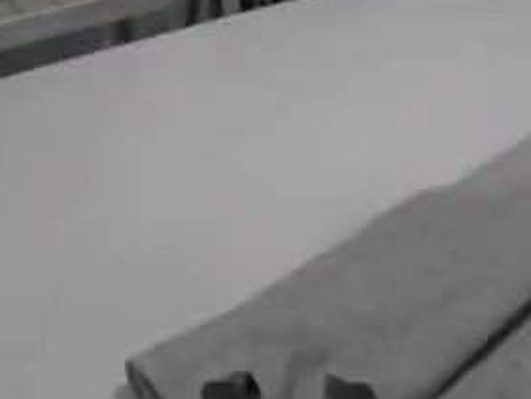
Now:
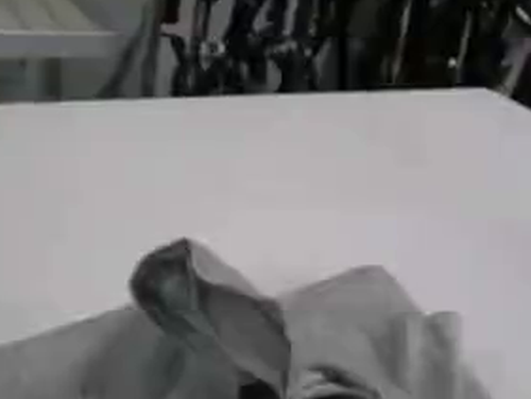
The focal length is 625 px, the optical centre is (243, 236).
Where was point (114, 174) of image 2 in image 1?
[207, 87]
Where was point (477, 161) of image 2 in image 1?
out of view
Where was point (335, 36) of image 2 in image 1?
out of view
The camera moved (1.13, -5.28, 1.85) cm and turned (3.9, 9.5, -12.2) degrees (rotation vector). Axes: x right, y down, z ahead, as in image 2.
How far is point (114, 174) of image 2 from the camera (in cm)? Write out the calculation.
Same point in image 1: (207, 87)
Lens distortion: small
With the camera's turn undone = (207, 87) rotated by (-3.9, -9.5, 12.2) degrees = (131, 113)
Shift in y = 113 − 174 = -61 px
Pixels from centre = 113 − 236 = -123 px
Depth = (focal length × move down − pixels from centre × move ahead) / shift = (625 × (-5.28) − (-123) × 1.85) / (-61) = (-3300 − (-227.55)) / (-61) = -3072.45 / (-61) = 50.4 cm
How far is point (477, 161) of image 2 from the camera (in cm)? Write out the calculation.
Same point in image 1: out of view, so can't triangulate
Estimated depth ≈ 67.2 cm
